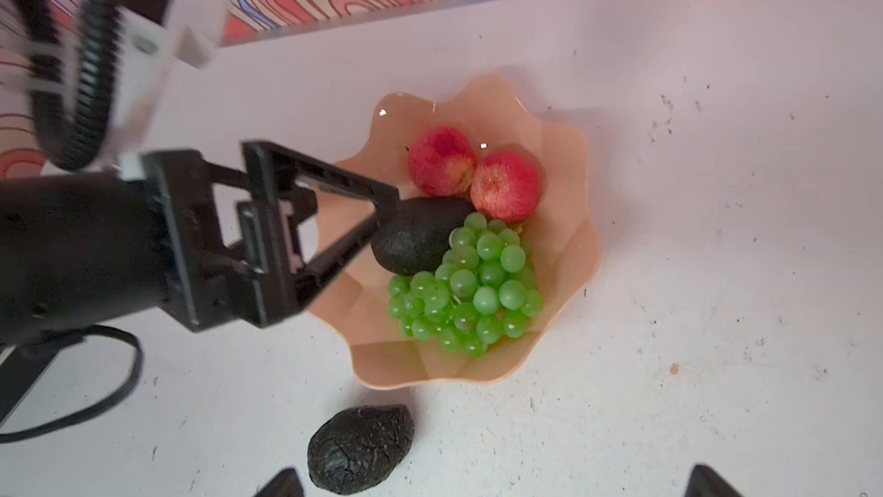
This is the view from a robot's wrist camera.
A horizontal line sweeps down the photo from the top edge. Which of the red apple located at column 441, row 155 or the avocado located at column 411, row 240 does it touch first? the red apple
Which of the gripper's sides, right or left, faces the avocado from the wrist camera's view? left
